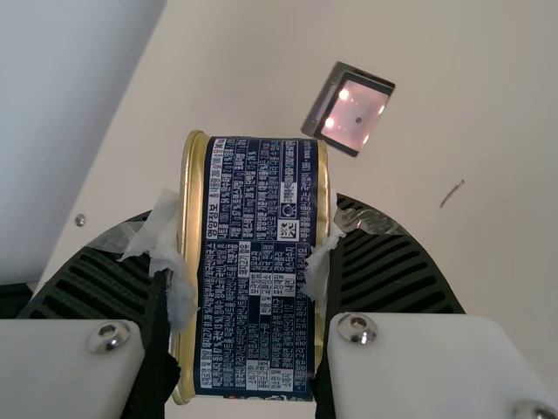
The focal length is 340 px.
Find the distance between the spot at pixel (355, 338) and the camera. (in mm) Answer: 65 mm
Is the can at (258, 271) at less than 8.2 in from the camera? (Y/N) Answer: Y
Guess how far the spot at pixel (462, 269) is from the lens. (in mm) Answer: 229 mm
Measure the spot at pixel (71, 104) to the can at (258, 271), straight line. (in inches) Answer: 14.5 in
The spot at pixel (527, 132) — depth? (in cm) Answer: 22.2 cm
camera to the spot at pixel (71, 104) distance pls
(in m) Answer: 0.368 m
